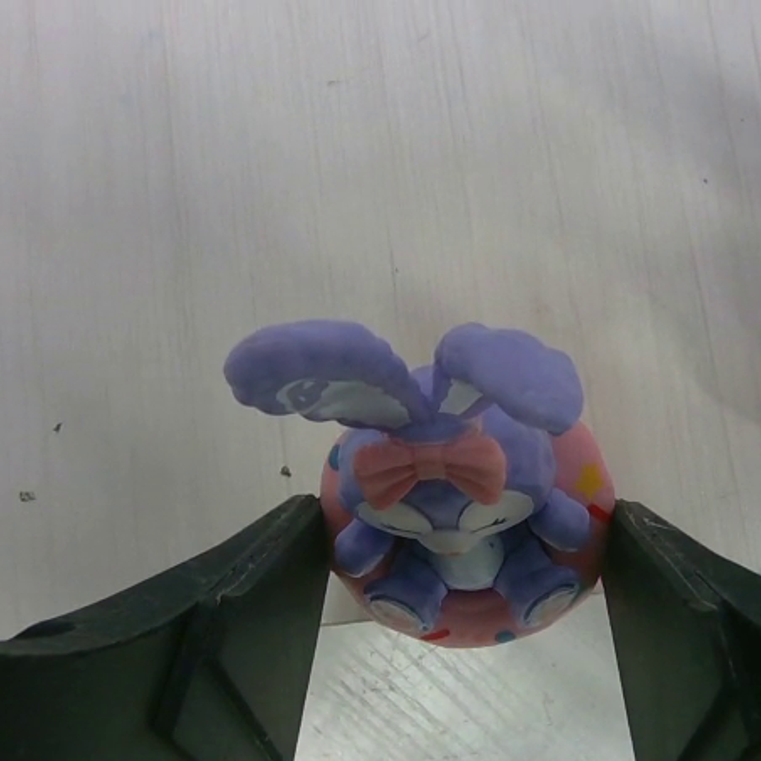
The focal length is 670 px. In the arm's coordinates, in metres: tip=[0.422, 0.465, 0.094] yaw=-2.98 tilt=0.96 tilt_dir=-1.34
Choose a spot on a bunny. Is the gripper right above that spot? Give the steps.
Bunny: pixel (447, 467)
Where the gripper would land: (455, 485)
Gap right in the image ≈ 0.003 m
Gap up in the image ≈ 0.005 m
Image right, in the arm's axes = (cos(yaw), sin(yaw)) = (cos(-2.98), sin(-2.98)) = (-0.987, -0.161)
Image up, in the arm's axes = (-sin(yaw), cos(yaw)) = (0.161, -0.987)
Move = gap right × image right + gap up × image up = 0.003 × (-0.987, -0.161) + 0.005 × (0.161, -0.987) = (-0.002, -0.005) m
Target = tip + move = (0.422, 0.465) + (-0.002, -0.005) = (0.420, 0.460) m
Distance to move = √((-0.002)² + (-0.005)²) = 0.005 m
Lined up (within 0.02 m)? 0.005 < 0.02, so yes
